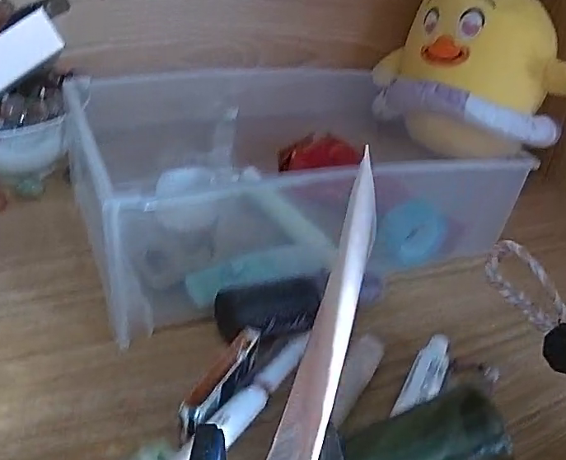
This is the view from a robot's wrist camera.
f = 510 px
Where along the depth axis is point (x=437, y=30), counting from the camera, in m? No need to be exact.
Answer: About 0.41 m from the camera.
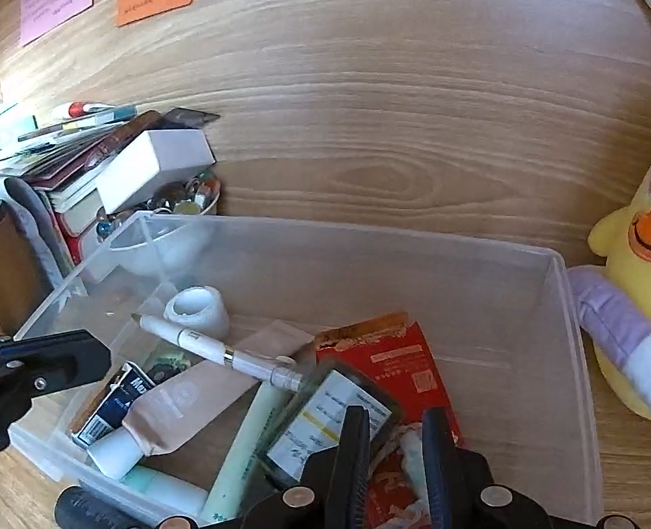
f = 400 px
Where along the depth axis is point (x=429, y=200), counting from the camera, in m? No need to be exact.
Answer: About 0.28 m from the camera.
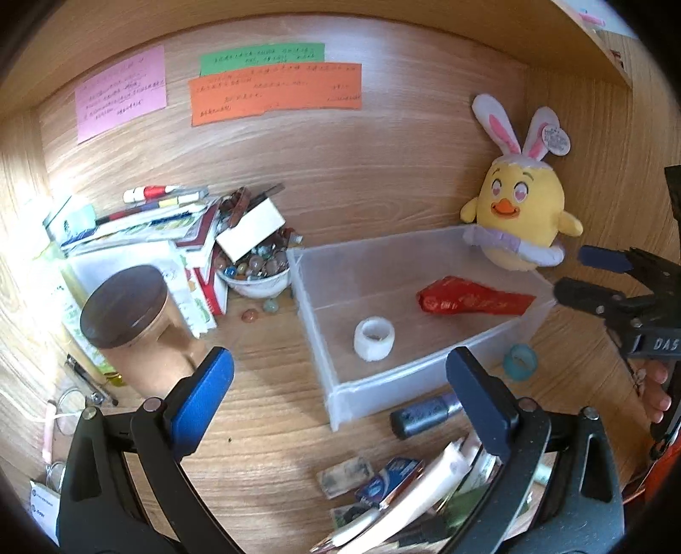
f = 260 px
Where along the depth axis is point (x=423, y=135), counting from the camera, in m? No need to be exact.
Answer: About 0.32 m from the camera.
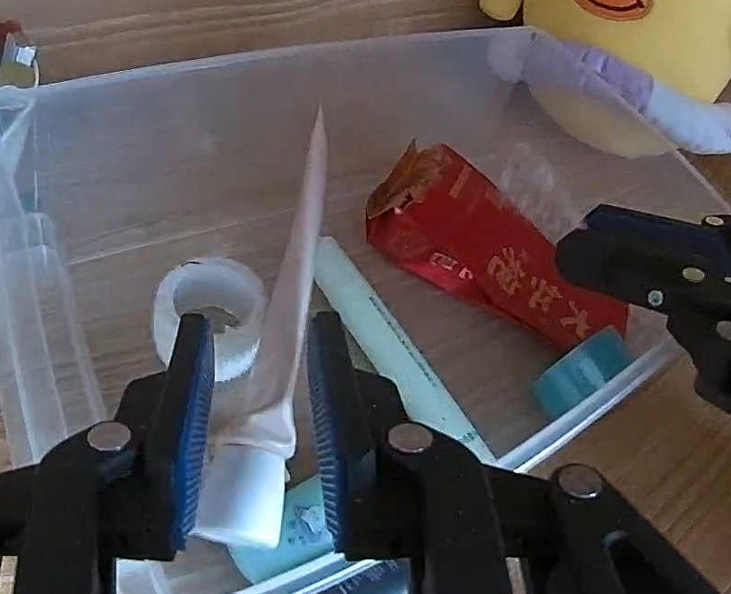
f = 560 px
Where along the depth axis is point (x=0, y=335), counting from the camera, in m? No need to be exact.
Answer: About 0.10 m from the camera.
